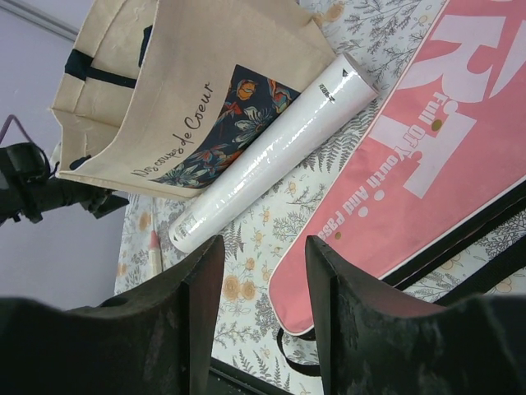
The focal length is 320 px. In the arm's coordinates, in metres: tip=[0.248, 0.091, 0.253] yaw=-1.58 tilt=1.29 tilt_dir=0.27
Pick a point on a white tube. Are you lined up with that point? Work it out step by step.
White tube: pixel (343, 90)
Going straight down, the gripper lands at: (436, 272)
Offset right in the picture ≈ -0.045 m
Offset up in the picture ≈ 0.199 m
Picture right, in the arm's axes = (cos(yaw), sin(yaw)) = (cos(-1.58), sin(-1.58)) = (-0.009, -1.000)
Picture up, in the arm's axes = (-sin(yaw), cos(yaw)) = (1.000, -0.009)
Move = offset right · picture right + offset up · picture up = -0.045 · (-0.009, -1.000) + 0.199 · (1.000, -0.009) = (0.199, 0.043) m
Goal = tip + move = (0.248, 0.091) + (0.199, 0.043) = (0.447, 0.134) m
Length of the move = √(0.199² + 0.043²) = 0.204 m
Lined up (within 0.02 m)? 0.204 ≥ 0.02, so no
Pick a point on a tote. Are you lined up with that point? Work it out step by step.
Tote: pixel (437, 164)
Going straight down, the gripper lands at: (436, 272)
Offset right in the picture ≈ 0.026 m
Offset up in the picture ≈ 0.096 m
Picture right, in the arm's axes = (cos(yaw), sin(yaw)) = (cos(-1.58), sin(-1.58)) = (-0.009, -1.000)
Picture up, in the arm's axes = (-sin(yaw), cos(yaw)) = (1.000, -0.009)
Move = offset right · picture right + offset up · picture up = 0.026 · (-0.009, -1.000) + 0.096 · (1.000, -0.009) = (0.096, -0.027) m
Goal = tip + move = (0.248, 0.091) + (0.096, -0.027) = (0.344, 0.064) m
Length of the move = √(0.096² + (-0.027)²) = 0.100 m
Lined up (within 0.02 m)? 0.100 ≥ 0.02, so no
